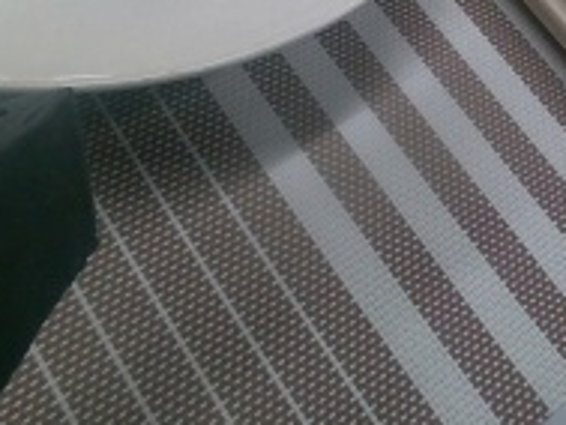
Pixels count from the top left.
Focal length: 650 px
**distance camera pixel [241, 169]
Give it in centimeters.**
Approx. 16.4 cm

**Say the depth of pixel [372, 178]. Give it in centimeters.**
Approx. 16.6 cm

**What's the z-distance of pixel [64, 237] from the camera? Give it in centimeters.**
Approx. 8.7 cm

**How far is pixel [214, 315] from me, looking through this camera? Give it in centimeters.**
Approx. 15.1 cm

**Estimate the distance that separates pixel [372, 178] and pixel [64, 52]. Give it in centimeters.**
Approx. 7.7 cm

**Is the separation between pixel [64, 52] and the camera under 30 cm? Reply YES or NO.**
YES

